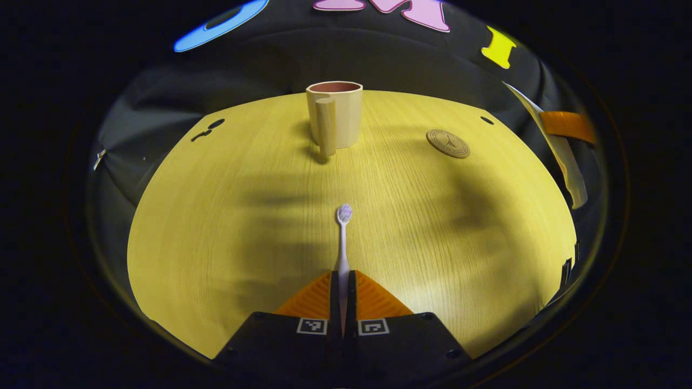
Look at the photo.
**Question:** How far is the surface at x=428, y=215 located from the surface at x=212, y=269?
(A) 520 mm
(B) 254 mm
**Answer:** B

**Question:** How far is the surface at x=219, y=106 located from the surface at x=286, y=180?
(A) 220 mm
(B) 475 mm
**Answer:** B

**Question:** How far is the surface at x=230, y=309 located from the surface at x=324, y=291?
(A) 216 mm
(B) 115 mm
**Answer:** B

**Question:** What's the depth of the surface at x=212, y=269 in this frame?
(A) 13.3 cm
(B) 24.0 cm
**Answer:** A

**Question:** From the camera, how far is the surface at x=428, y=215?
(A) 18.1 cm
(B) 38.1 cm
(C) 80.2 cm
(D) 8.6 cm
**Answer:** A

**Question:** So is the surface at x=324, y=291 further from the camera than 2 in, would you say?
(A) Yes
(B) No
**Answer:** A

